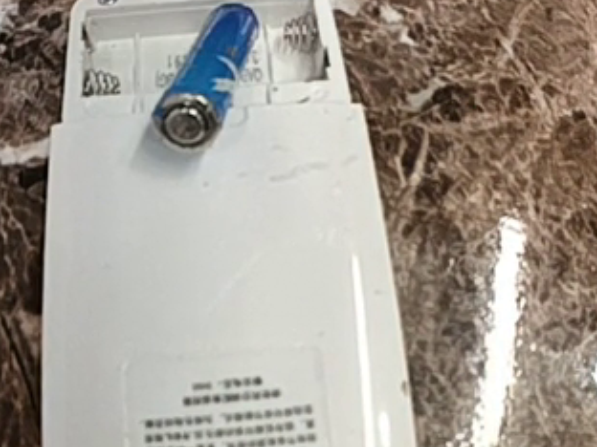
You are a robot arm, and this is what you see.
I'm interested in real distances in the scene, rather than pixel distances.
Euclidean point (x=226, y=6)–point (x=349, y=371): 7.2cm
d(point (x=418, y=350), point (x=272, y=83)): 5.3cm
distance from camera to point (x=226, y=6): 12.2cm
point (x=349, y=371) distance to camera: 9.3cm
